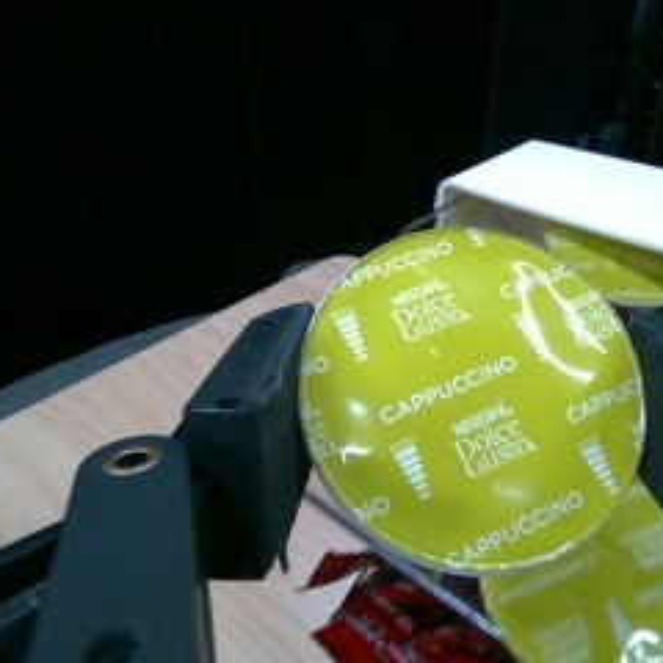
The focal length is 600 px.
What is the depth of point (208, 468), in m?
0.069
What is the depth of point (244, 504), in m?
0.070
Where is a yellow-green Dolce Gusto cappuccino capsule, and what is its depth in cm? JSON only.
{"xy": [473, 379], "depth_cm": 7.8}
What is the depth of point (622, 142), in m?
1.833
